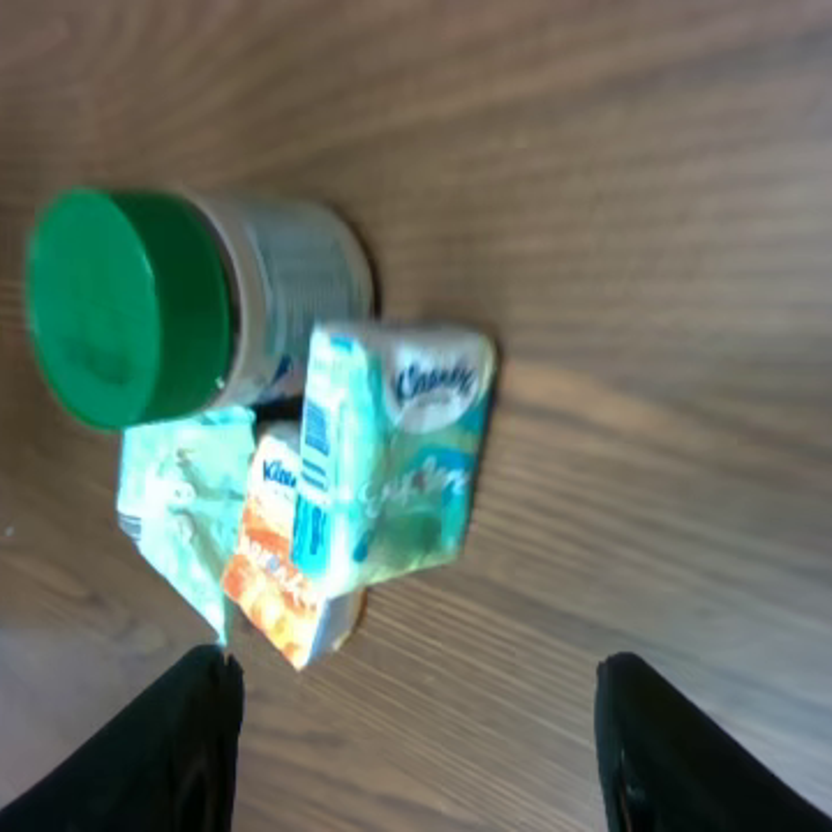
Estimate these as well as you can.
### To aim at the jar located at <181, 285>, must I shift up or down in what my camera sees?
up

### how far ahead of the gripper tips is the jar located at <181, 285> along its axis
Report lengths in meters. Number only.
0.110

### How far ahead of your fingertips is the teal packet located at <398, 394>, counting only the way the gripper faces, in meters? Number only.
0.108

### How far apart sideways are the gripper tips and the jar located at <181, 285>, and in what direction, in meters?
0.063 left

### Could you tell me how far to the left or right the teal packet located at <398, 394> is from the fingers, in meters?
0.010 left

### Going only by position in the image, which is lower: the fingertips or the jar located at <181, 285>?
the fingertips

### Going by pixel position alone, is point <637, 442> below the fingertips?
no

